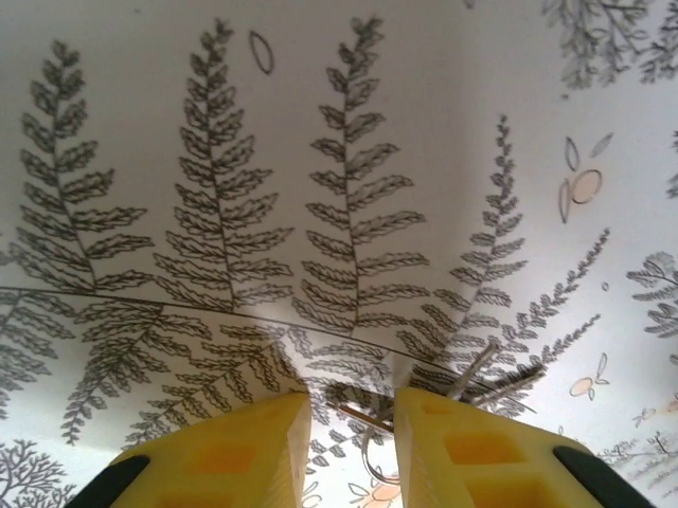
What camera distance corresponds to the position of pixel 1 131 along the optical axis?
0.049 m

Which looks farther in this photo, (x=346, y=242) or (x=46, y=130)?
(x=346, y=242)

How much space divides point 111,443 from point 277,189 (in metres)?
0.061

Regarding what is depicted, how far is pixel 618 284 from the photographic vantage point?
104 mm

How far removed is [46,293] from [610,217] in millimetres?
108

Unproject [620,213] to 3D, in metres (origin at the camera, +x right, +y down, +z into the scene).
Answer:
(0.061, -0.009, 0.090)

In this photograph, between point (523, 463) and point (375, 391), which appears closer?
point (523, 463)

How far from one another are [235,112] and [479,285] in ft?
0.198

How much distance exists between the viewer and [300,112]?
2.31 inches

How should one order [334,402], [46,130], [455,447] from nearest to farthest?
[46,130] → [455,447] → [334,402]

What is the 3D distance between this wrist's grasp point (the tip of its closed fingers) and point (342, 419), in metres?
0.007

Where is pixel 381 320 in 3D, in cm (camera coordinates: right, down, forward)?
(0.8, 1.3, 8.5)

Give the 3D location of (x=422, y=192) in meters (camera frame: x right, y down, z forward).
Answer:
(0.014, -0.011, 0.072)

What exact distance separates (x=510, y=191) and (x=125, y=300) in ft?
0.230

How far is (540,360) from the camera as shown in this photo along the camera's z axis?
11.1 centimetres

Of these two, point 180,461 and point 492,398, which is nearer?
point 180,461

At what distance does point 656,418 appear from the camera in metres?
0.157

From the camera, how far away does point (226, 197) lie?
0.062 m

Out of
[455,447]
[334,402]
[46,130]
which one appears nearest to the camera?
[46,130]

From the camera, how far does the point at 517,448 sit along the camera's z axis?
65 mm

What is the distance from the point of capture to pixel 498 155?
73 mm

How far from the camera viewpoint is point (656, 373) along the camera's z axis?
137 millimetres

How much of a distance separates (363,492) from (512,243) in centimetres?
8.4

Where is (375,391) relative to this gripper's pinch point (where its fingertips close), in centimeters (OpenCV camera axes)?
(0.6, -0.2, 0.3)

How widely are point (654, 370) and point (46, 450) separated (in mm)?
170

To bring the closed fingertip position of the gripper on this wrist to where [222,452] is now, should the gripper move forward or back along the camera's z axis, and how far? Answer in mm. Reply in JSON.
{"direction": "back", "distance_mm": 22}

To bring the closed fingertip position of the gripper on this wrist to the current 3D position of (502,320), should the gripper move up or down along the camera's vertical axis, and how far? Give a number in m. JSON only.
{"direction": "up", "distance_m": 0.019}
